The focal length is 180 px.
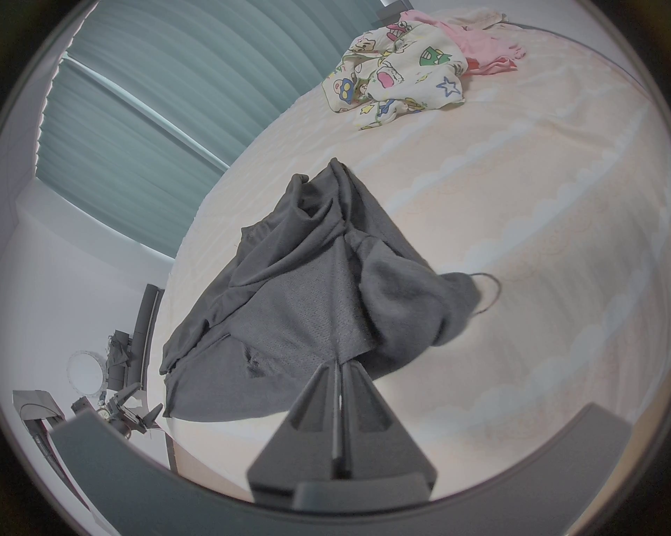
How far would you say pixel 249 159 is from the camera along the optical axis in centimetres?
65.4

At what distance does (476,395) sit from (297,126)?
2.082 feet

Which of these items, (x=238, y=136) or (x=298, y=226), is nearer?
(x=298, y=226)

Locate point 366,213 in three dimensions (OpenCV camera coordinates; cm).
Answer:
(2.7, -4.7, 15.0)

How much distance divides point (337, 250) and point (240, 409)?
179 mm

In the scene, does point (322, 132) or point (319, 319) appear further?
point (322, 132)

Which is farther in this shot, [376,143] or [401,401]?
[376,143]

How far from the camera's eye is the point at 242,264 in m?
0.19

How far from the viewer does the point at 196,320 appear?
0.880ft

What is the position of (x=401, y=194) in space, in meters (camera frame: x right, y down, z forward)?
(0.056, -0.062, 0.142)

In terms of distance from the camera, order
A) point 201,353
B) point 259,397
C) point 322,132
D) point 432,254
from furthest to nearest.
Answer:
1. point 322,132
2. point 201,353
3. point 259,397
4. point 432,254

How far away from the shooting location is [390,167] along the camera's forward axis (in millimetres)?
160

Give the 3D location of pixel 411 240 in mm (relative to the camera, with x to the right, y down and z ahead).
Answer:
(55, -20, 123)

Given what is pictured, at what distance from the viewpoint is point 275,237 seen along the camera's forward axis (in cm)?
16.4

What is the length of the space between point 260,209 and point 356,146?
0.19 m

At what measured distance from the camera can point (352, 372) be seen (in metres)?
0.08

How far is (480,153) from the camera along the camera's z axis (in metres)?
0.11

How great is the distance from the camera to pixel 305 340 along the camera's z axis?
0.386 ft

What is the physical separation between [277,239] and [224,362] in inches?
6.44

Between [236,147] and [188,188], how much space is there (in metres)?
0.64

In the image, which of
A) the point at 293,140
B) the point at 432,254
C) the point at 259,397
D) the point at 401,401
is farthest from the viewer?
the point at 293,140

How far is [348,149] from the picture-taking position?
0.21 m

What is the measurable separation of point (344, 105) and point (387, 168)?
0.785ft
